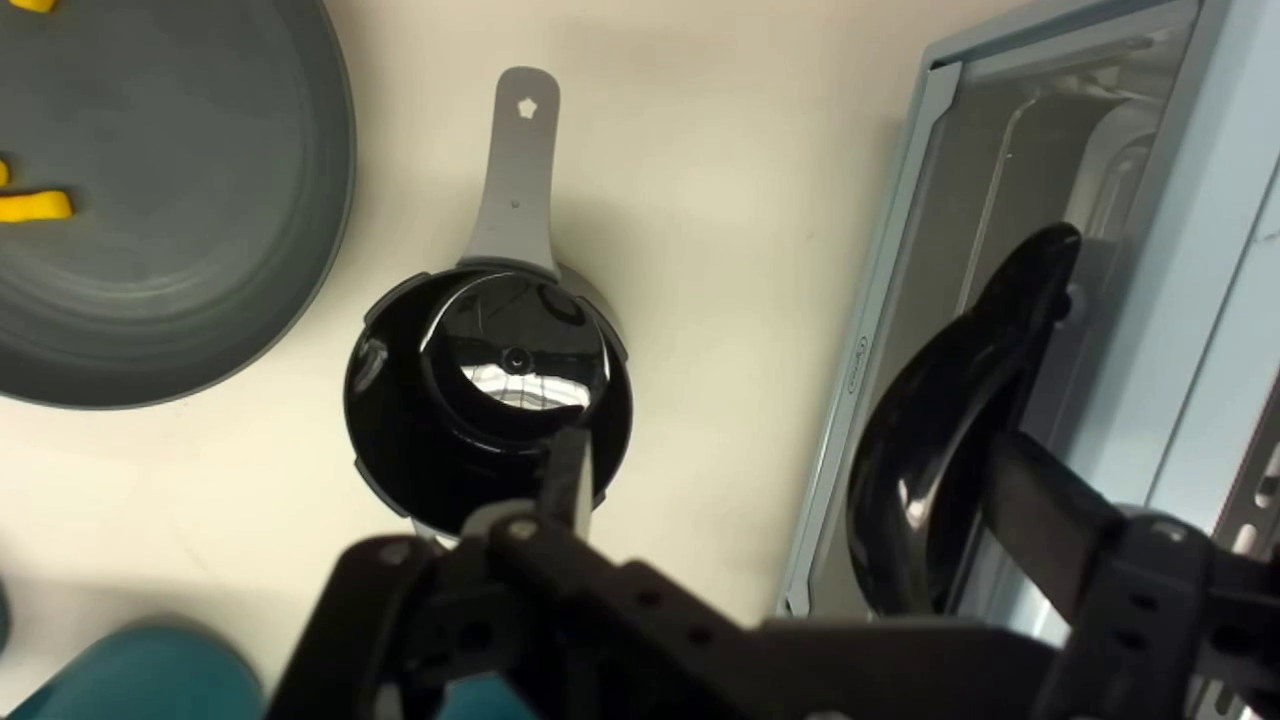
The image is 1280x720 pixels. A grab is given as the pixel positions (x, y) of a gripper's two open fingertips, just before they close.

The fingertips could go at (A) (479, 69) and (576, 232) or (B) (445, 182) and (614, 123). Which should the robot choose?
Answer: B

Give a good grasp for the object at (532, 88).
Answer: [[464, 171], [592, 229]]

